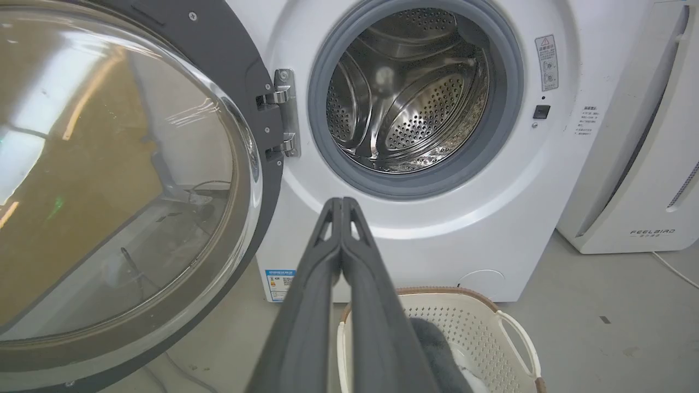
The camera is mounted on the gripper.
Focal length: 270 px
In this image, the depth of pixel <134, 20> is roughly 8.6in.
In this image, the depth of pixel <580, 161> is roughly 17.3in.
In this image, the depth of pixel <302, 216> is roughly 20.0in.
In this image, the depth of pixel <423, 331> is roughly 19.5in.
In this image, the depth of pixel <413, 280> is roughly 23.2in.
In this image, the depth of pixel <457, 91> is roughly 26.7in.
The picture puts pixel <375, 60> at a depth of 28.8in.
